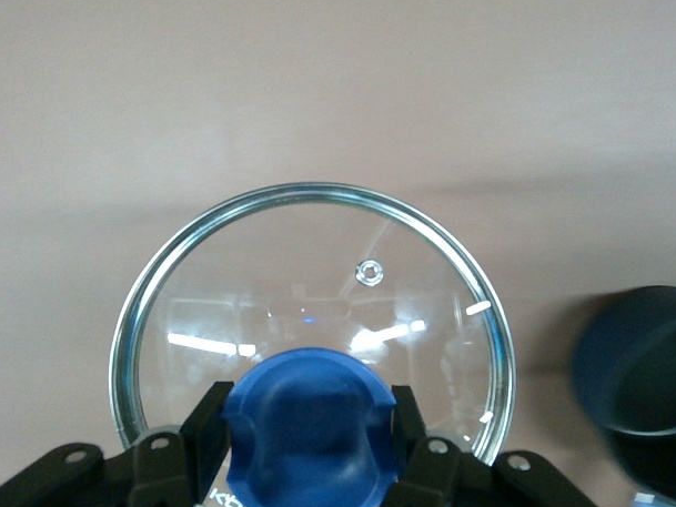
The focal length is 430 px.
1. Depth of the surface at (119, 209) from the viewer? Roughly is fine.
Its depth is about 433 millimetres.
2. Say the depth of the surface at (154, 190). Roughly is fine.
Close to 425 millimetres.
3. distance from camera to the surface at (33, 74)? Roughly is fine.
Roughly 416 millimetres from the viewpoint.
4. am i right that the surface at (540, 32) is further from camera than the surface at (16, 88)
no
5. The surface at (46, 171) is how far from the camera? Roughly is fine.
434 millimetres from the camera.
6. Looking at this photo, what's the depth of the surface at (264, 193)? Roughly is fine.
I'd say 188 millimetres.
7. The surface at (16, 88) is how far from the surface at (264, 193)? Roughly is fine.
It's about 391 millimetres.
